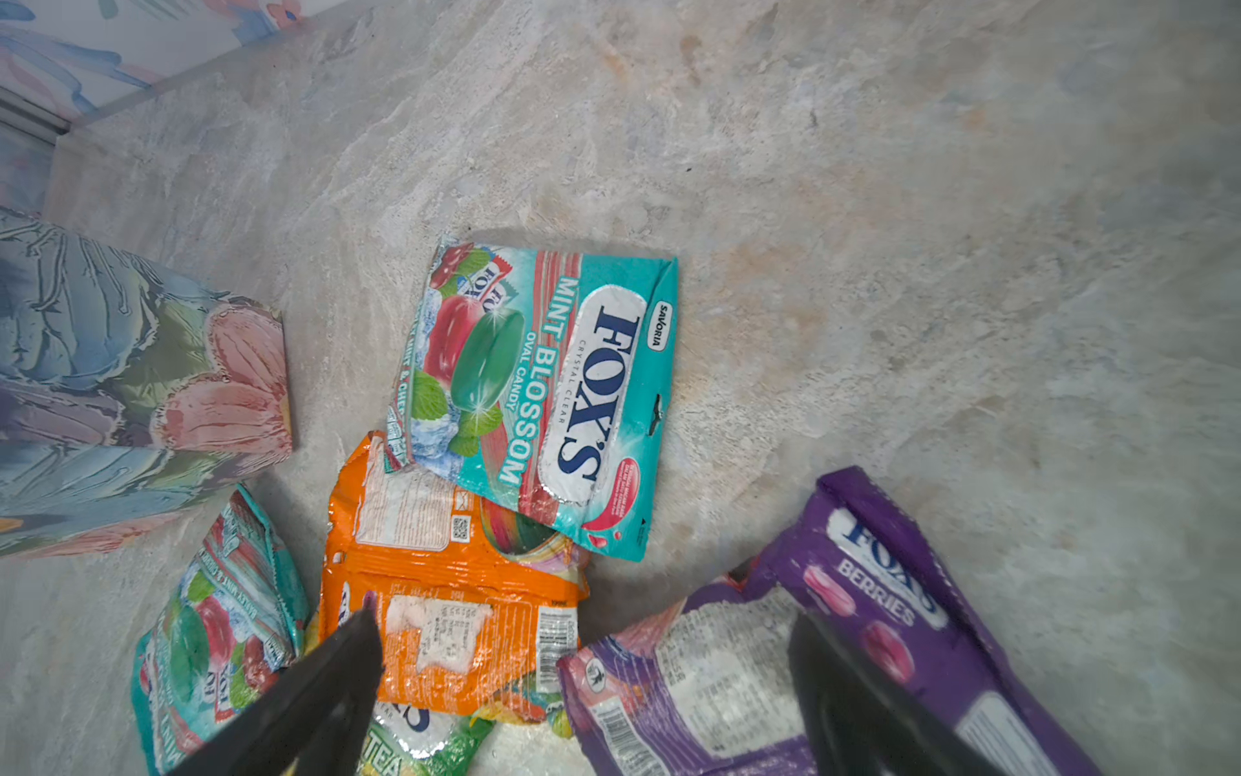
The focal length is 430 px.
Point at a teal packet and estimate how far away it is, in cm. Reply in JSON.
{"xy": [527, 410], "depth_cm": 20.2}
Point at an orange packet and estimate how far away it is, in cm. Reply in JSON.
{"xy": [472, 577], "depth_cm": 20.9}
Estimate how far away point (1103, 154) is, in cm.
16.8
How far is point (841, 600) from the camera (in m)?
0.151
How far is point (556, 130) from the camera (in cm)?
26.1
